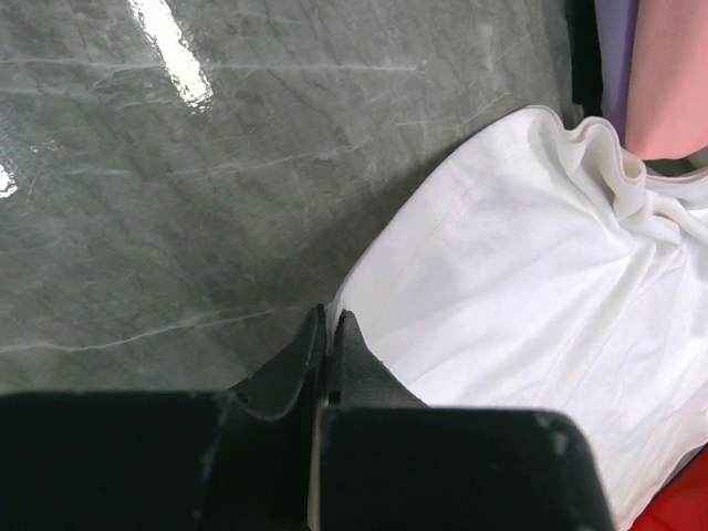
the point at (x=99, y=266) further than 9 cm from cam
yes
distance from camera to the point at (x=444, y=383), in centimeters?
27.3 cm
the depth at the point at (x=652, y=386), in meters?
0.444 m
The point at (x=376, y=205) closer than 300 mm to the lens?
yes
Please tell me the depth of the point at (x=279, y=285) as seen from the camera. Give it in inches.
8.0 in
